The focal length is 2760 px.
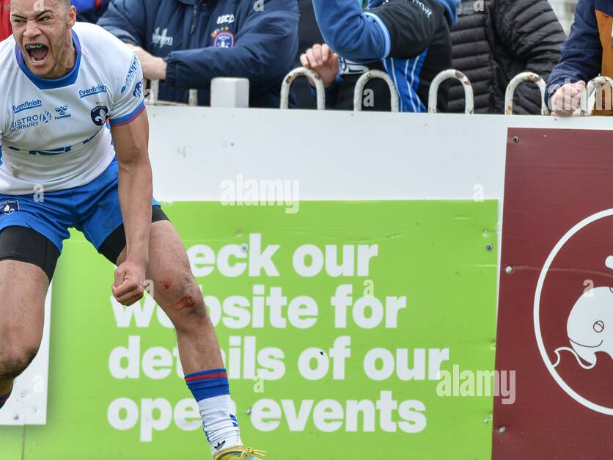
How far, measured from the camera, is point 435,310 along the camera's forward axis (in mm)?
12660

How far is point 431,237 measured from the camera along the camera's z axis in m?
12.7

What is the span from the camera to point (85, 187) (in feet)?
37.6

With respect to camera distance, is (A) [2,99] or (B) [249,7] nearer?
(A) [2,99]

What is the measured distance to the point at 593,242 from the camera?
1244 centimetres

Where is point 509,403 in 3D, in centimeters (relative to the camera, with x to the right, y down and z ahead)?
(91, 78, 1242)

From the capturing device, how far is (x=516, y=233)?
12541 millimetres

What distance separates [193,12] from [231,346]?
2.13 metres

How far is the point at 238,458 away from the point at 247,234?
1.92 m

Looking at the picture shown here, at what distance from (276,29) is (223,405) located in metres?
2.88

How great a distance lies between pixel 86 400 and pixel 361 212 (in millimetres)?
1537

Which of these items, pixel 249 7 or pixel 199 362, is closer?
pixel 199 362

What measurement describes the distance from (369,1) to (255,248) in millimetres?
1467

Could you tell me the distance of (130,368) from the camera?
1268 centimetres

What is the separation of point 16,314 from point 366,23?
2436 millimetres

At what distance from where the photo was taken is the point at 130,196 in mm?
10997

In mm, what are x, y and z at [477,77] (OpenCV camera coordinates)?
(863, -769, 13954)

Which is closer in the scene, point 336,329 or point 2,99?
point 2,99

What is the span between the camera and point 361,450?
41.3 ft

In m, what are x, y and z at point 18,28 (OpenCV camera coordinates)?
(-1.10, -0.76, 10.50)

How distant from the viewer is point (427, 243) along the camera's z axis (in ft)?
41.7
